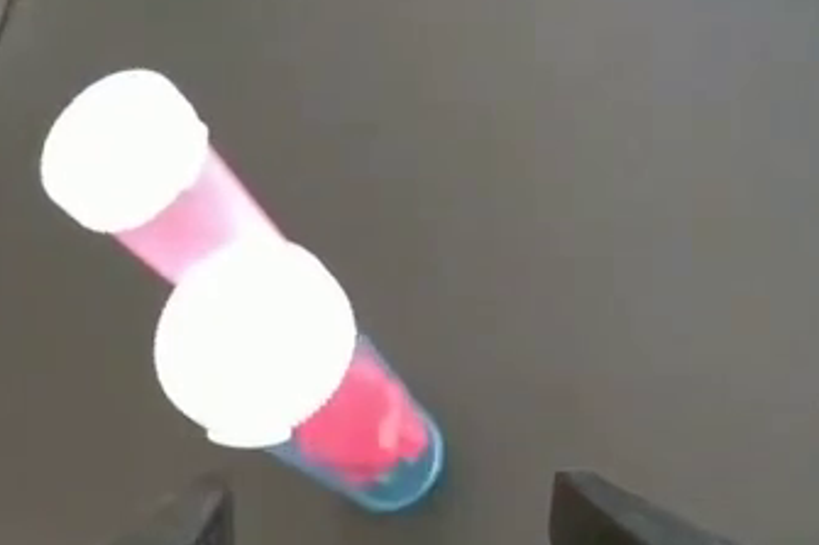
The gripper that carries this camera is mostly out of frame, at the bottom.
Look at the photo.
**how far should the hand go to the side and up or down to be in front of the white cap at x=125, y=152**
4.3 cm left / 4.5 cm up

**What's the approach distance from the fingertips to the white cap at x=125, y=152?**
Approx. 3.0 cm

